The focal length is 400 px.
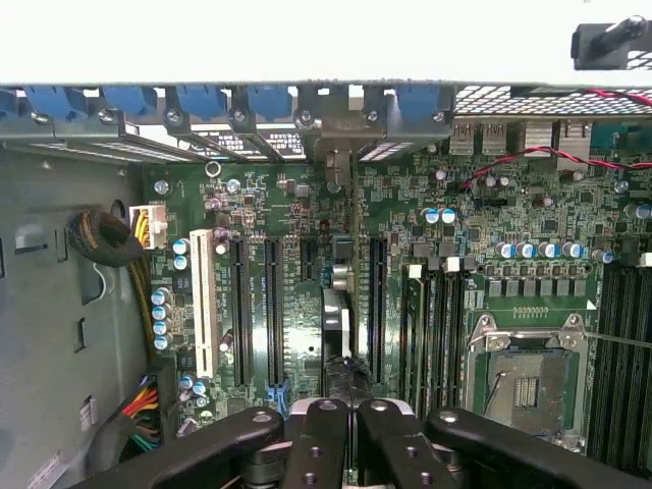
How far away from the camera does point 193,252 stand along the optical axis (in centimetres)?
22.3

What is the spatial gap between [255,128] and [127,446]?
7.18 inches

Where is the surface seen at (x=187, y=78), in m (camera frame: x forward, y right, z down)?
(0.081, -0.028, -0.035)

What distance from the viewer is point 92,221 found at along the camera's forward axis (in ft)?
0.57

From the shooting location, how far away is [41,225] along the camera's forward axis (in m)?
0.16

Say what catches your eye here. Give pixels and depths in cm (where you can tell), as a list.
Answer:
- gpu [339, 331]
- green motherboard [295, 204]: 23.4 cm
- empty processor socket [526, 381]: 25.0 cm

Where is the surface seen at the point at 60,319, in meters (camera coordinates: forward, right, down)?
(0.169, -0.113, 0.030)

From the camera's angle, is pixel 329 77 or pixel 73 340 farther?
pixel 73 340

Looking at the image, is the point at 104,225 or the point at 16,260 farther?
the point at 104,225

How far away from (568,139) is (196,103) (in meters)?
0.19

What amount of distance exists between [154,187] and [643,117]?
26.3 centimetres

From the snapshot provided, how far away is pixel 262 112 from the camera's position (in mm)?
115

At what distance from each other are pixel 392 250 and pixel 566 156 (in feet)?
0.34

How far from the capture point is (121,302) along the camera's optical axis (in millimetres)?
219

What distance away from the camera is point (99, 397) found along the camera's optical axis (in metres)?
0.20

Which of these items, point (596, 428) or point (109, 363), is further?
point (596, 428)

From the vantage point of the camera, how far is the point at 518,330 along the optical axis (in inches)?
9.60

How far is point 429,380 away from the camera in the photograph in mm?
249
